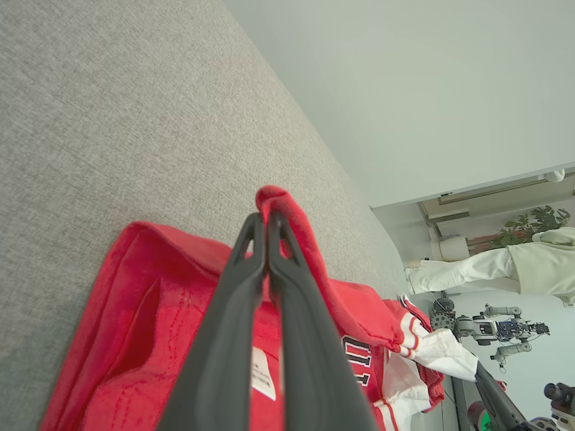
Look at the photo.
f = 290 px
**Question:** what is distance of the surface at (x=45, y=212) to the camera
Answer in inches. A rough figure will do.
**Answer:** About 4in

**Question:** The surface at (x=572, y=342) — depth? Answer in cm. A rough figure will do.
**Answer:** About 261cm

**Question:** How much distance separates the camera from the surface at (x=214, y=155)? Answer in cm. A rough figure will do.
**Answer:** About 20cm

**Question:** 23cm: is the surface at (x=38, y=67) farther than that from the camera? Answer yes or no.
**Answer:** No

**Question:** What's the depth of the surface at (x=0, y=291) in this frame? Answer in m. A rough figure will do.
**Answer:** About 0.09m

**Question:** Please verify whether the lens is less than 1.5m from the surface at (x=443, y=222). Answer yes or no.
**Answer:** No

